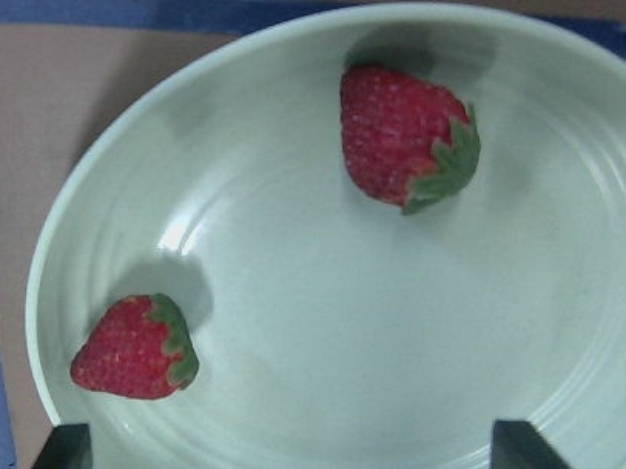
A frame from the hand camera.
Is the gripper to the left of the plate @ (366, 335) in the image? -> yes
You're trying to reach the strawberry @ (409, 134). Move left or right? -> right
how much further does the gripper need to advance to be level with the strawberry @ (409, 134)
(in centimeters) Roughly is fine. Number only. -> 2
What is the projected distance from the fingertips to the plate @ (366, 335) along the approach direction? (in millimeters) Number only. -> 69
